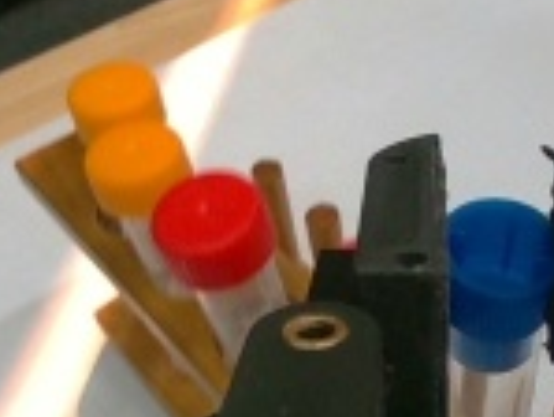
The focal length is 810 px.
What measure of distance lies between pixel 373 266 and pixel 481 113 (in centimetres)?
30.3

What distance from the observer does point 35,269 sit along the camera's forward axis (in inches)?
13.56

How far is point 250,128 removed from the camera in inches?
15.21

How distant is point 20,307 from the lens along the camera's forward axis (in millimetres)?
331

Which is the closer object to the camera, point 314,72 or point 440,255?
point 440,255

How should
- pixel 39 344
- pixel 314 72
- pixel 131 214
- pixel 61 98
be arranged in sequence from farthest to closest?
pixel 61 98
pixel 314 72
pixel 39 344
pixel 131 214

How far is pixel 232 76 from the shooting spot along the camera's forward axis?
1.377 feet

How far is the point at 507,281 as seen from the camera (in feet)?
0.30

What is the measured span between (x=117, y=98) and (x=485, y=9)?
0.29m

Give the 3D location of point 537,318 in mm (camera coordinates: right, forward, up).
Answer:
(31, 92, -13)

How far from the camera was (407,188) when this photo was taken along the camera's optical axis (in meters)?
0.09

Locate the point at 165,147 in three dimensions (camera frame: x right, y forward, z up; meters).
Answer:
(-0.023, 0.181, 0.013)

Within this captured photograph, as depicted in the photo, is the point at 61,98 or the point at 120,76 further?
the point at 61,98

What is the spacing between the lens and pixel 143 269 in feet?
0.69

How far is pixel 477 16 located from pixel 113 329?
0.25 meters

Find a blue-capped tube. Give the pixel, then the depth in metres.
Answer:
(496, 292), 0.089 metres

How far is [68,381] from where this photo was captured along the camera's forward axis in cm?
30.0

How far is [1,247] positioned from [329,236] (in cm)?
17.7
